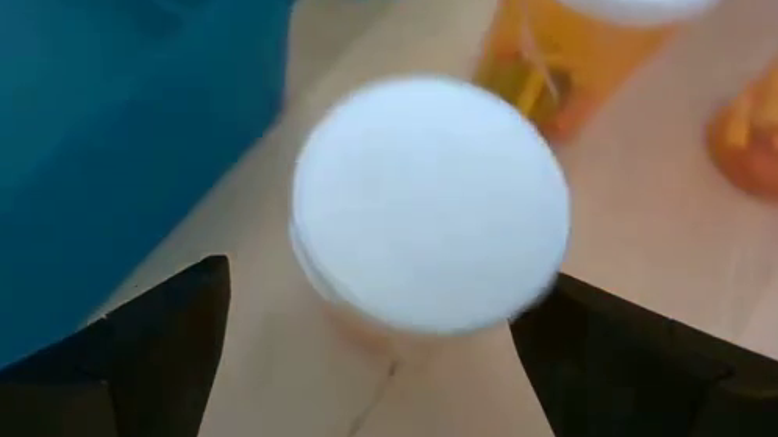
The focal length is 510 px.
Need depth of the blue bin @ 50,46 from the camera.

18.7cm

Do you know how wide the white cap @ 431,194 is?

4.8cm

